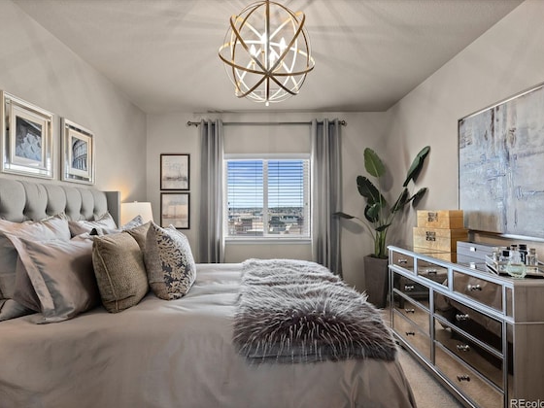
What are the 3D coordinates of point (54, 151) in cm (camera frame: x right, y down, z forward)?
(-166, -40, 231)

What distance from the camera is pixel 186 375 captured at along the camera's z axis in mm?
1182

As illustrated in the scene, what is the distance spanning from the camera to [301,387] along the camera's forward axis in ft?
3.79

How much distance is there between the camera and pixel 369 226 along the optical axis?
4220mm

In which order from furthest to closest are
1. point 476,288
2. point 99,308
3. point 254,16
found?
point 254,16 > point 476,288 > point 99,308

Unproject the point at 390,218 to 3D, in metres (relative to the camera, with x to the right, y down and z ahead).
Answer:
(1.55, 0.19, 4.13)

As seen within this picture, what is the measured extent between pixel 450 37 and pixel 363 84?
0.96 m

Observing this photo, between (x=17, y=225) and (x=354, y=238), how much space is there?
3647 millimetres

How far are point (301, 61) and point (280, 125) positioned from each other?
58.7 inches

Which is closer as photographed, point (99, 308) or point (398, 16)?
point (99, 308)

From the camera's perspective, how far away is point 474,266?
1.87 meters

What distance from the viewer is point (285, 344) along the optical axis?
1.20m

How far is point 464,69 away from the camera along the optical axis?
8.75 ft

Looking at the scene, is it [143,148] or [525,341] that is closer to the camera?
[525,341]

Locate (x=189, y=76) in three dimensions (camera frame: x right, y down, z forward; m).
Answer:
(-0.82, -1.27, 3.04)

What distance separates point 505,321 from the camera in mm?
1536

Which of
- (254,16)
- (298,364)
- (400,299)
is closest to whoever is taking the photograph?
(298,364)

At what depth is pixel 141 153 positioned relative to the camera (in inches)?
158

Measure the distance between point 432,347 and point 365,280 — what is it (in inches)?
71.5

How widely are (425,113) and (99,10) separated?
307 cm

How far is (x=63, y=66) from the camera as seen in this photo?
2.41m

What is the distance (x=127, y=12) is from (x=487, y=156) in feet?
9.10

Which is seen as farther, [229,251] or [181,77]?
[229,251]
